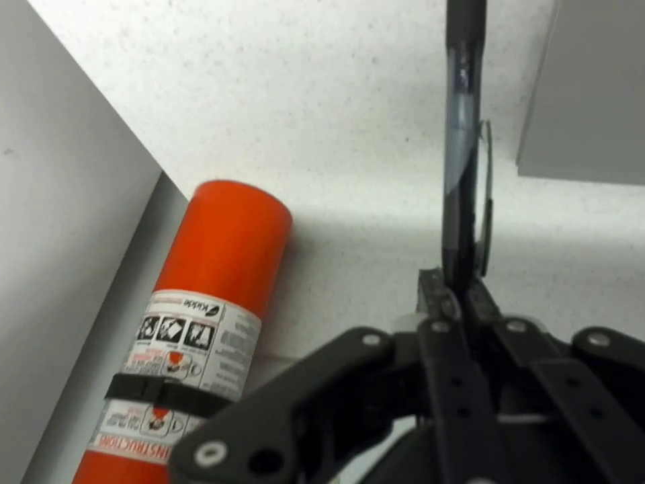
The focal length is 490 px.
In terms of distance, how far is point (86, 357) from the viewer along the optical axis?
17.97 inches

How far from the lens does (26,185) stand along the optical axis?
1.169 ft

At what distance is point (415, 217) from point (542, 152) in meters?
0.13

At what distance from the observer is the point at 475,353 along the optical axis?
0.437 feet

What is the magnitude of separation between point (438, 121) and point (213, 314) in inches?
7.52

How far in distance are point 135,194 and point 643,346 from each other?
1.402 feet

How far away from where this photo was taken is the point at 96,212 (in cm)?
41.7

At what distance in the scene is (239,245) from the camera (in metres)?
0.36

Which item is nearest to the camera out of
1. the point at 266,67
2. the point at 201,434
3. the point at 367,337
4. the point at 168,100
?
the point at 201,434

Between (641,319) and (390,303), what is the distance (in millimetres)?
189

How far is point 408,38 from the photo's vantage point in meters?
0.23

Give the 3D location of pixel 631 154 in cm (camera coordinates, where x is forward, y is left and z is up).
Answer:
(23.6, -15.4, 4.4)

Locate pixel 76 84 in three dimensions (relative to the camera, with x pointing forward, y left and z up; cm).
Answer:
(36.7, 17.5, 11.3)

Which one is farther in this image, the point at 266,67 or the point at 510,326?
the point at 266,67

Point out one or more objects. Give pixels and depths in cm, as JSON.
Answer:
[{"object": "fire extinguisher", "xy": [227, 243], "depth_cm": 36.1}]

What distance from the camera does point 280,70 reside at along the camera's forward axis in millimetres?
271

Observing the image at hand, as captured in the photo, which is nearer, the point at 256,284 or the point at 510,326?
the point at 510,326

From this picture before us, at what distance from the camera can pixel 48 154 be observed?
0.36 m
